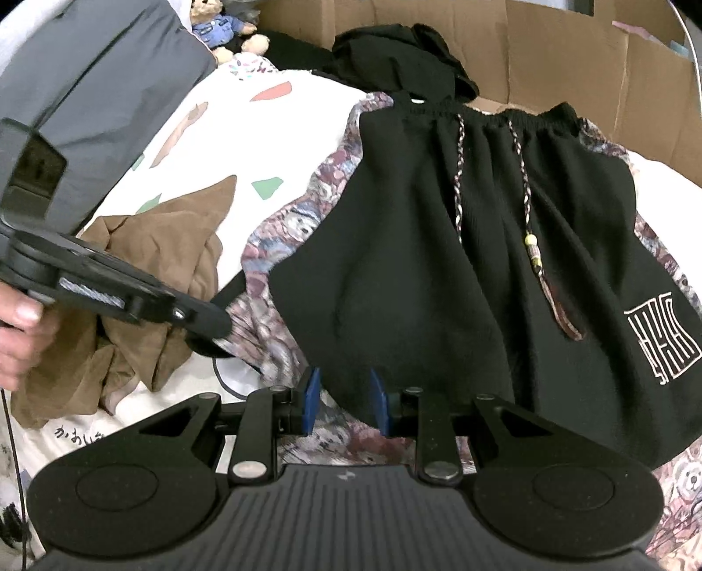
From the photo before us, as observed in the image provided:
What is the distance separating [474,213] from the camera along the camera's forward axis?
0.289m

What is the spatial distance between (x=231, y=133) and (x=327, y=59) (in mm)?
316

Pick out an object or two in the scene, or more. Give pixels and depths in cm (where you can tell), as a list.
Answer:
- stuffed bear [223, 29]
- white bed sheet [210, 128]: 49.0 cm
- black shorts [461, 272]: 24.5 cm
- bear-patterned cloth [281, 245]
- crumpled brown garment [162, 249]: 32.5 cm
- cardboard box [570, 57]

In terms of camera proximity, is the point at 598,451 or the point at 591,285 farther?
the point at 591,285

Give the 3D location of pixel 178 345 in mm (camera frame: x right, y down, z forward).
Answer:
(-159, 44, 271)

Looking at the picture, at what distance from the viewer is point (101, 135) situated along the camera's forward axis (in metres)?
0.409

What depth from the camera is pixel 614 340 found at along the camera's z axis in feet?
0.643

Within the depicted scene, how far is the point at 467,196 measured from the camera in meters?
0.303

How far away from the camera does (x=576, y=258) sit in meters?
0.238

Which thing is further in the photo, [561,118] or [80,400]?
[561,118]

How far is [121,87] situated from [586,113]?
837mm

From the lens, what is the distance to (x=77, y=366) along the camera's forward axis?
24.7 cm

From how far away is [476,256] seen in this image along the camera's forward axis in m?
0.265

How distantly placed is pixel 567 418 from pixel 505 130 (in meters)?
0.341

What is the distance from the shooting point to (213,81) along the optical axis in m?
0.526

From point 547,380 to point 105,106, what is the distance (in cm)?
73.8

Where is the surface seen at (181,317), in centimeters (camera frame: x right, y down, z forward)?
(-10.8, 1.2, 19.0)

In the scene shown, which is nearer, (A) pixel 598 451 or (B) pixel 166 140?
(A) pixel 598 451
